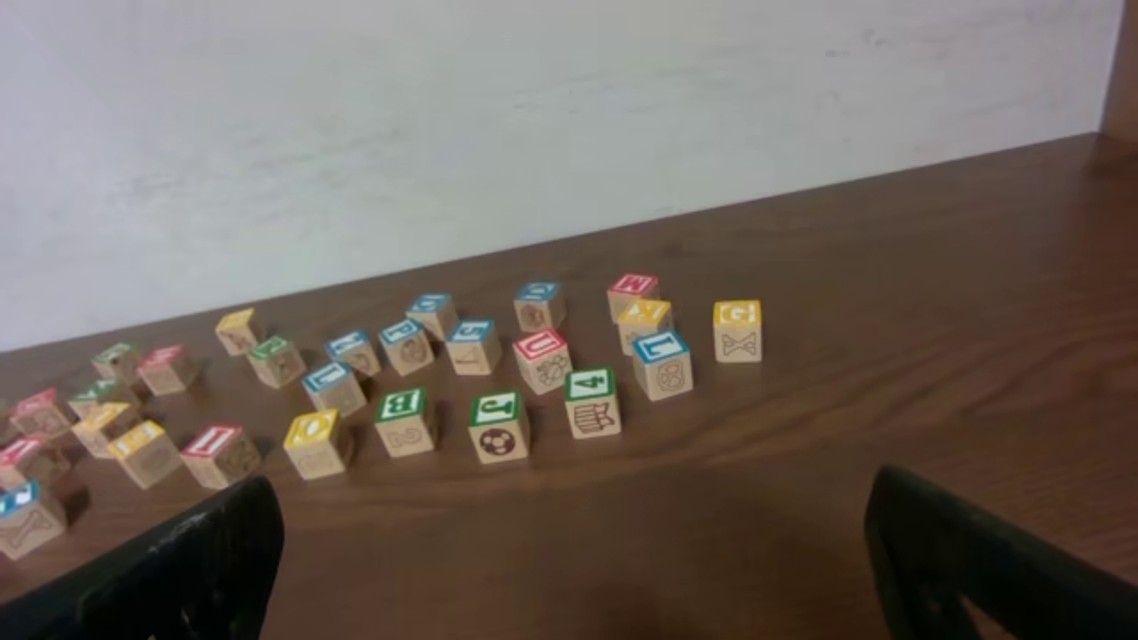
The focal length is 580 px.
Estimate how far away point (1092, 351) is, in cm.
33.2
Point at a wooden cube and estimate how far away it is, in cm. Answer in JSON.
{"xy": [219, 456], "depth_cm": 36.6}
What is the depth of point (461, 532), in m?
0.31
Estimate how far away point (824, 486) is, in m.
0.29
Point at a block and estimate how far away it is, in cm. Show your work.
Pixel: (500, 425)
Edges: (493, 396), (504, 459)
Size in pixels = sqrt((504 - 493)**2 + (459 - 396)**2) = 64 px
Physical size ~ 3.8 cm
Depth = focal length * physical size / size in pixels = 580 * 3.8 / 64 = 34.4 cm
